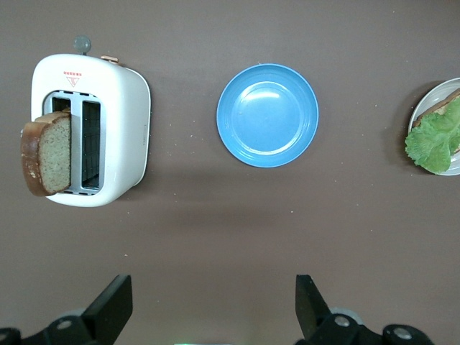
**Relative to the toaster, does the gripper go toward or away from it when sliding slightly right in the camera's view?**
Away from.

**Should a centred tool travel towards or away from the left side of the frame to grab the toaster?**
Towards.

